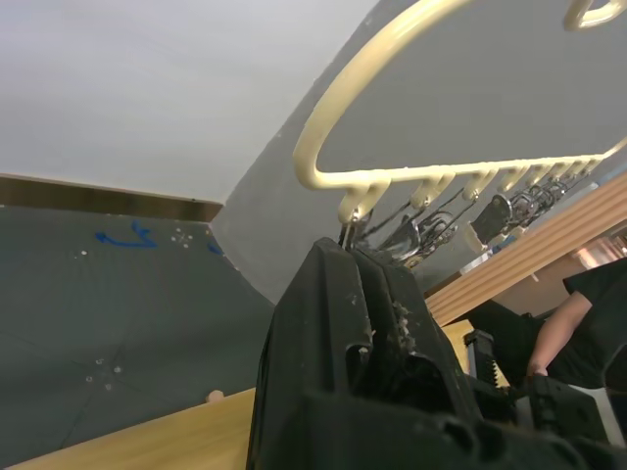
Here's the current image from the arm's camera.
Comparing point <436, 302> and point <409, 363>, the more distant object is point <436, 302>.
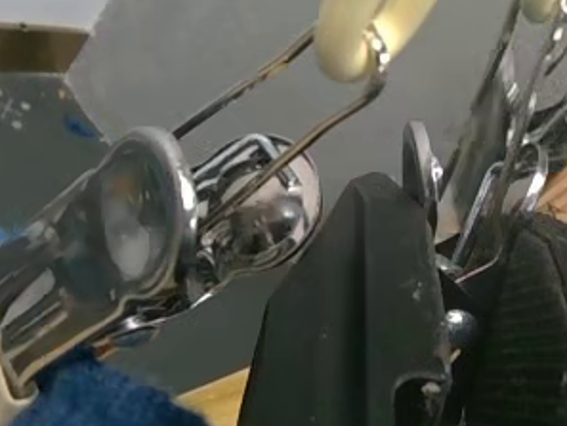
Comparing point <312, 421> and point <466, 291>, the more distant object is point <466, 291>.
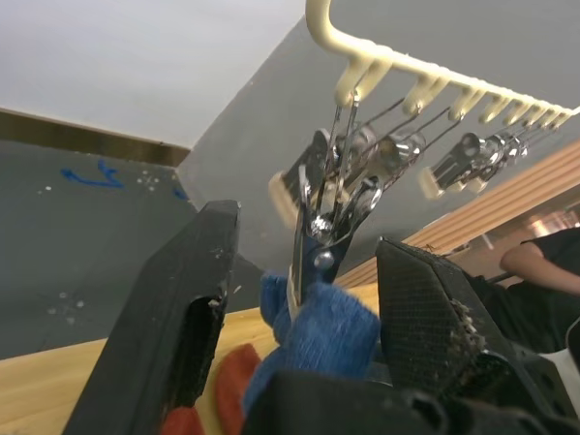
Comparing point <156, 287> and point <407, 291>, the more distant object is point <407, 291>.
